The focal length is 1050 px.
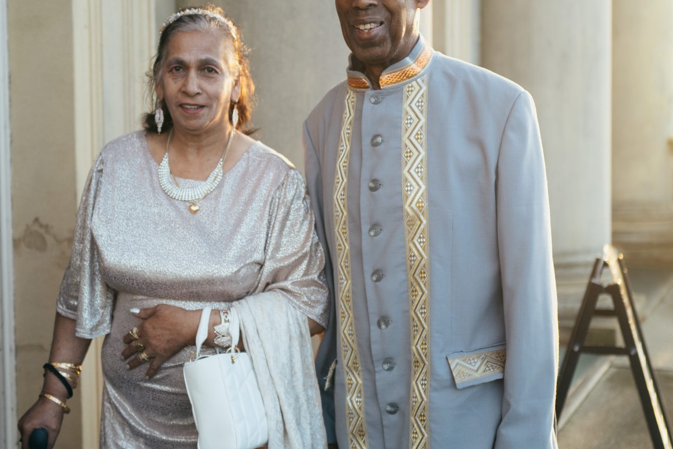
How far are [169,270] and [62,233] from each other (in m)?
1.21

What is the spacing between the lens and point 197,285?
7.70ft

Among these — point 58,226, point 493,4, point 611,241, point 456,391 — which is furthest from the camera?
point 611,241

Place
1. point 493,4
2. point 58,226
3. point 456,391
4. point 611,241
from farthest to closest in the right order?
point 611,241
point 493,4
point 58,226
point 456,391

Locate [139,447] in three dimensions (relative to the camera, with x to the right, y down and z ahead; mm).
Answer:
(-452, 512, 2408)

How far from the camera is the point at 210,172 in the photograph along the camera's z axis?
2.40m

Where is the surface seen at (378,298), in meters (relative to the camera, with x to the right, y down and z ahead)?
(0.09, 0.16, 2.19)

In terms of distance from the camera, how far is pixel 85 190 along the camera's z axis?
2.41 metres

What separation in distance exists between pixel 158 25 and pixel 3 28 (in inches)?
21.7

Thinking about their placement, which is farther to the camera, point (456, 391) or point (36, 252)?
point (36, 252)

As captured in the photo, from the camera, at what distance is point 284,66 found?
360 cm

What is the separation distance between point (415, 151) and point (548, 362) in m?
0.50

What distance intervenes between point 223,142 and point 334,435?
2.37 ft

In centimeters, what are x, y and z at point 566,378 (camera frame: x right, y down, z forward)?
(93, 62, 426)

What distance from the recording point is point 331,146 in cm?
233

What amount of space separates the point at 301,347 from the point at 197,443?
12.3 inches

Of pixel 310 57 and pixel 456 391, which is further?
pixel 310 57

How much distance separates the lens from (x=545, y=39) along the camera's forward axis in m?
6.96

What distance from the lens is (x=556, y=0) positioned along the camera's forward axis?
6.88 meters

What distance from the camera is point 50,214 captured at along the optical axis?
3437mm

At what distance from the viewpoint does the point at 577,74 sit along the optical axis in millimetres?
7076

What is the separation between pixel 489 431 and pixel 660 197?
9.60m

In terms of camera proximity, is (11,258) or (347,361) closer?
(347,361)
